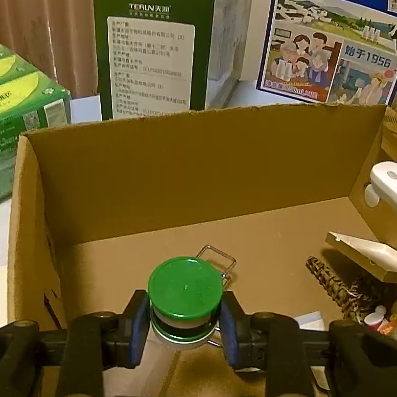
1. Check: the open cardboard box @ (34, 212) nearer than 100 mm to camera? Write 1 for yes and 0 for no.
0
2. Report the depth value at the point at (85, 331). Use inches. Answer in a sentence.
The estimated depth of the point at (85, 331) from the camera is 3.6 in.
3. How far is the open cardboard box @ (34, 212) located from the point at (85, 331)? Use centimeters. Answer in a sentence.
The point at (85, 331) lies at a distance from the open cardboard box @ (34, 212) of about 13.5 cm.
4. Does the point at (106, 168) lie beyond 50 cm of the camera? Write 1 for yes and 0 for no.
0
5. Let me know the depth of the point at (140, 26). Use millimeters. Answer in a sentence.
Relative to the camera, the point at (140, 26) sits at a depth of 329 mm.
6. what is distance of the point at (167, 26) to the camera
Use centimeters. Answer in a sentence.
In this image, the depth of the point at (167, 26) is roughly 32.2 cm.
